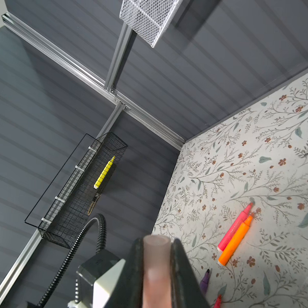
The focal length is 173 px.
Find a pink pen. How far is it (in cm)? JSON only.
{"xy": [235, 226], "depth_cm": 37.3}
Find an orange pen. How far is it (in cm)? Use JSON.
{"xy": [235, 243], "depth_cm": 35.8}
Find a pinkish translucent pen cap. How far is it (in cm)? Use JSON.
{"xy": [157, 266], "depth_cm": 7.1}
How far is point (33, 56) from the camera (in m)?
0.749
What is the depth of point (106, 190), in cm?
72.8
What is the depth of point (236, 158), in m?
0.499
